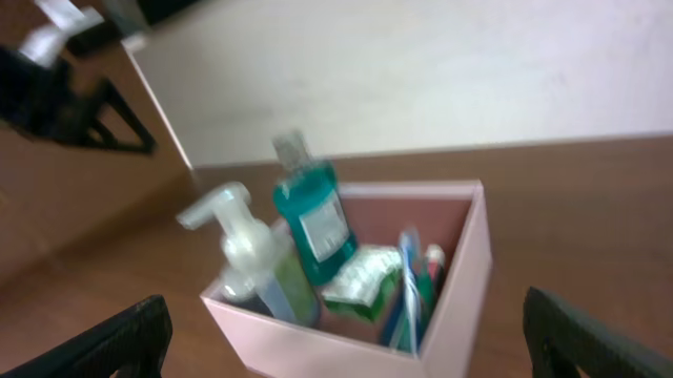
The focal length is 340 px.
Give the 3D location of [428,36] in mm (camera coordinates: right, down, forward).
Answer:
(153, -245, 545)

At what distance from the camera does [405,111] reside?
0.633 m

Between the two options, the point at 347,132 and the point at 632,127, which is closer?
the point at 632,127

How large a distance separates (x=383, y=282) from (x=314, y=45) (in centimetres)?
48.9

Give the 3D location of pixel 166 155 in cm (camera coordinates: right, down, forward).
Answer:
(-49.0, -9.5, 99.8)

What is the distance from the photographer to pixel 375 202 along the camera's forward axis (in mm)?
384

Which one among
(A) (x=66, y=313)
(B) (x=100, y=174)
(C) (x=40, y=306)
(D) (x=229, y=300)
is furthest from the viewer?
(B) (x=100, y=174)

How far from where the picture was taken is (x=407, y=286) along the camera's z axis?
1.031 ft

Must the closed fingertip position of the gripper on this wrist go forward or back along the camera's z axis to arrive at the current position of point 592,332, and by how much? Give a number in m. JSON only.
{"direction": "back", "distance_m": 0.025}

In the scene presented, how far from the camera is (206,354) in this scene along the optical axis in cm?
35.6

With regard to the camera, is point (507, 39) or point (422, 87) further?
point (422, 87)

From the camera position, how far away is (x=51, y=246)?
78.2cm

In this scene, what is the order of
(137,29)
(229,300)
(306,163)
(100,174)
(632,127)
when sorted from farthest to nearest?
(137,29) → (100,174) → (632,127) → (306,163) → (229,300)

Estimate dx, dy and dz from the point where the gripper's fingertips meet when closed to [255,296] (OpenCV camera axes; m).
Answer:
(-0.063, 0.053, 0.180)

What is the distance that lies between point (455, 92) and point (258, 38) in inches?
16.26

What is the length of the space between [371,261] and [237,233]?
14.9 cm

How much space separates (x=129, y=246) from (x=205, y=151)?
38.2 centimetres

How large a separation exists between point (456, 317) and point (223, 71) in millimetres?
751

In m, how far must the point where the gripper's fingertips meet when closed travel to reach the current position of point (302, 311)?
0.240

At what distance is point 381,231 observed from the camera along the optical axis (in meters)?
0.404

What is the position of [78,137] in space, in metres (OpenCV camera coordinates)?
(-0.208, -0.042, 0.275)

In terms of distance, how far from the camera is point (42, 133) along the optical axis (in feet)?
0.894

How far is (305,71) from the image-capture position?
0.690m

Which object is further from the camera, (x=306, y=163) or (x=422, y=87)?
(x=422, y=87)

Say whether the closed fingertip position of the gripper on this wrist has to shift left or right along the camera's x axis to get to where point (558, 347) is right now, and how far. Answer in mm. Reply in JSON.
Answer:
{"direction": "right", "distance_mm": 53}

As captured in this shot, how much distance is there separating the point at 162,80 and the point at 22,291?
57.3cm

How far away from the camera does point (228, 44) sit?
2.457ft
